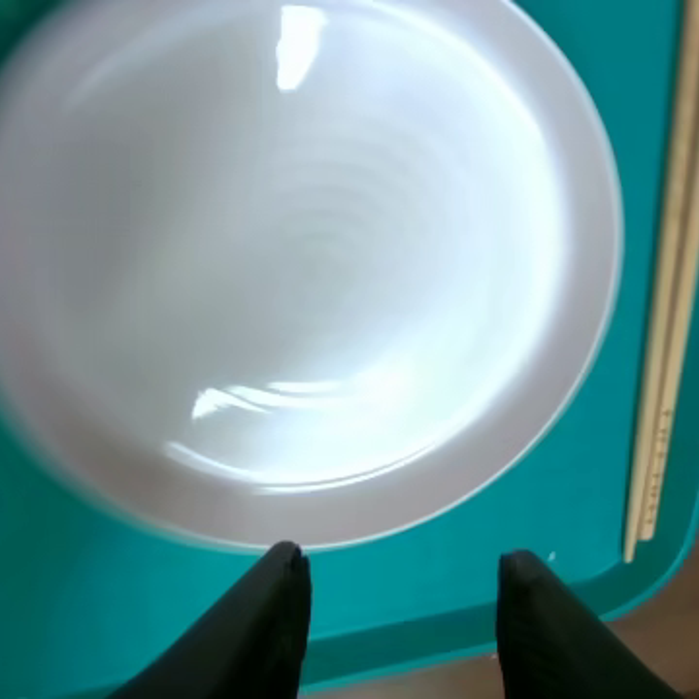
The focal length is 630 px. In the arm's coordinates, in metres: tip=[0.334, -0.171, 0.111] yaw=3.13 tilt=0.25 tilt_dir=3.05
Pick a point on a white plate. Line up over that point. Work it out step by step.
White plate: pixel (290, 220)
Going straight down, the gripper lands at: (310, 296)
Error right in the picture ≈ -0.004 m
Error up in the picture ≈ 0.024 m
Picture right, in the arm's axes = (cos(yaw), sin(yaw)) = (cos(3.13), sin(3.13)) = (-1.000, 0.012)
Picture up, in the arm's axes = (-sin(yaw), cos(yaw)) = (-0.012, -1.000)
Move = error right * picture right + error up * picture up = -0.004 * (-1.000, 0.012) + 0.024 * (-0.012, -1.000) = (0.004, -0.024) m
New position = tip + move = (0.334, -0.171) + (0.004, -0.024) = (0.338, -0.195) m
Distance to move = sqrt(0.004^2 + (-0.024)^2) = 0.024 m
Lined up already (within 0.02 m)? 0.024 >= 0.02, so no
